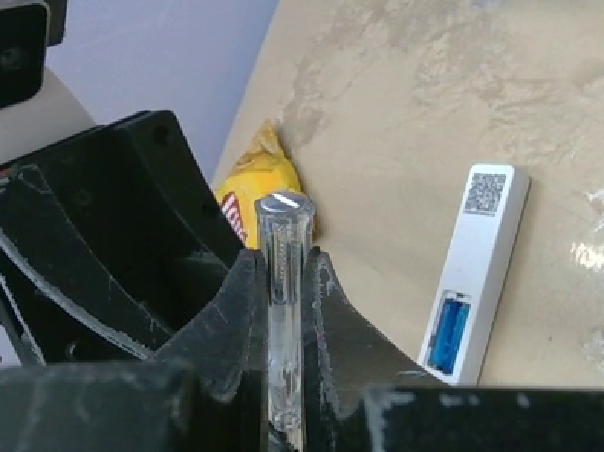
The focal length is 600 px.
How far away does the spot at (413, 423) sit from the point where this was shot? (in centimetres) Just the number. 3.4
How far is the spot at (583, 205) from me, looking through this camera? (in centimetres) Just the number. 36.0
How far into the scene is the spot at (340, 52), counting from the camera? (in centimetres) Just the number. 60.9
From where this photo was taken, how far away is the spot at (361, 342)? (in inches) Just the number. 3.7
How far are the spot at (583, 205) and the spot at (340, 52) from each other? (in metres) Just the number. 0.326
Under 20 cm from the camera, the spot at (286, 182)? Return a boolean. false
